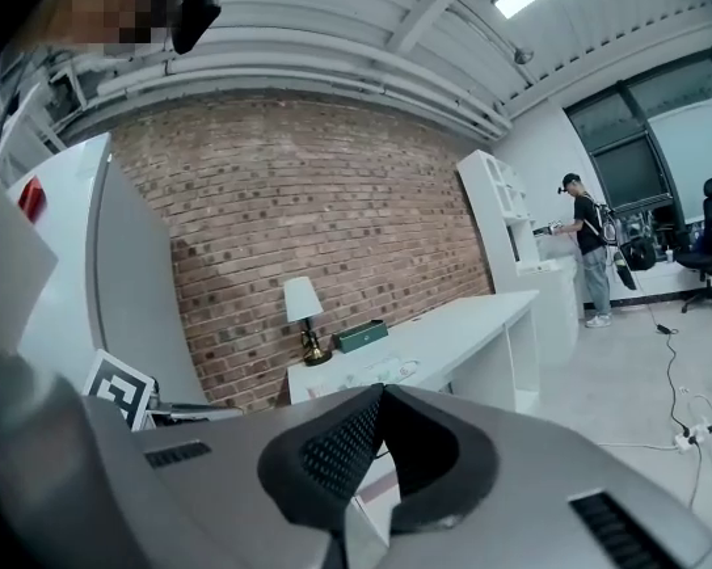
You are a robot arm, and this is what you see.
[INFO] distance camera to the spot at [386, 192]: 137 centimeters
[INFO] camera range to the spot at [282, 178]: 108 centimeters
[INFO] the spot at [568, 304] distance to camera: 111 centimeters
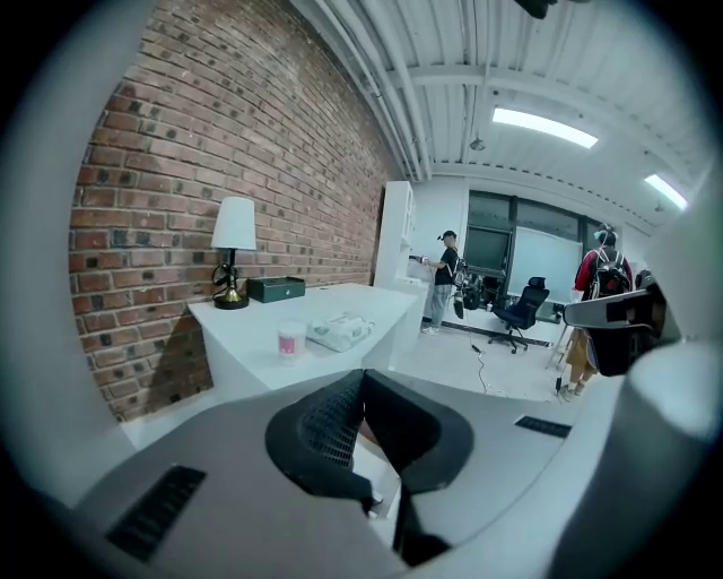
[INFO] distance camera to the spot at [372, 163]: 168 centimeters
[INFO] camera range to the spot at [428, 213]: 311 centimeters
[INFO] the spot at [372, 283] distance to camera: 233 centimeters
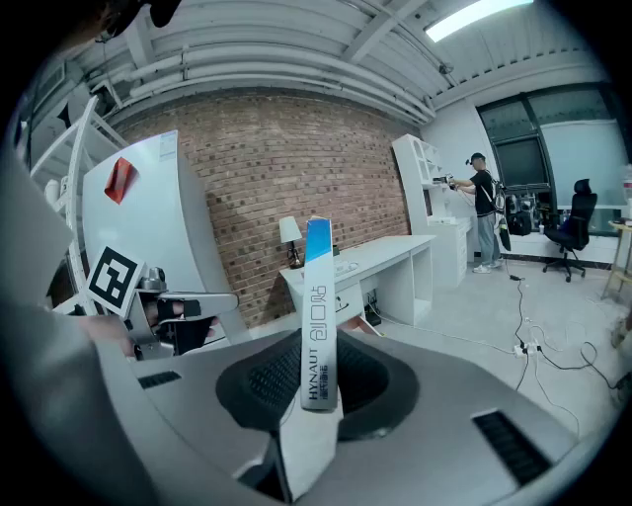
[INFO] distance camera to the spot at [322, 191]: 138 centimeters
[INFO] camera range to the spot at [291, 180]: 124 centimeters
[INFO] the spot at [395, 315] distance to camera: 140 centimeters
